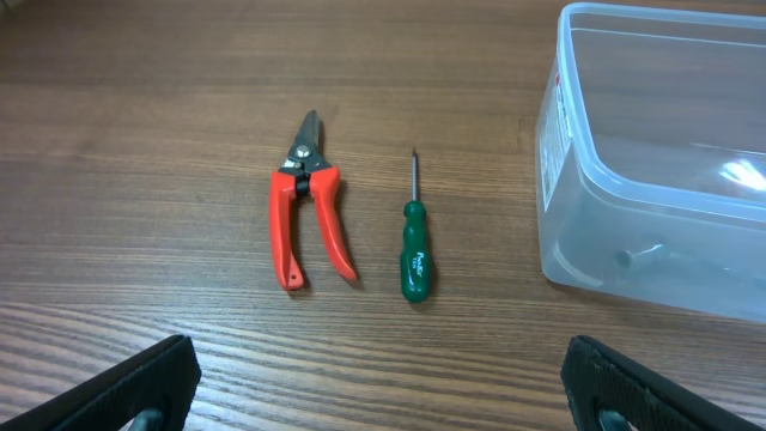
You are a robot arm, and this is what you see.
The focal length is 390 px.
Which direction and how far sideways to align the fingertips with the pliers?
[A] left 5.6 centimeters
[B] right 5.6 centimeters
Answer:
[A]
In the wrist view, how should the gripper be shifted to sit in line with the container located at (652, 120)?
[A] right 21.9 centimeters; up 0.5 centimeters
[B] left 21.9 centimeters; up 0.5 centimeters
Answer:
[A]
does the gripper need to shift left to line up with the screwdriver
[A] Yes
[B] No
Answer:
[B]
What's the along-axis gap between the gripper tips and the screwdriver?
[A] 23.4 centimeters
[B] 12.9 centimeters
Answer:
[B]
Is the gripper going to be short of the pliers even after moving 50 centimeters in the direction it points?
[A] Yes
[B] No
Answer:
[B]
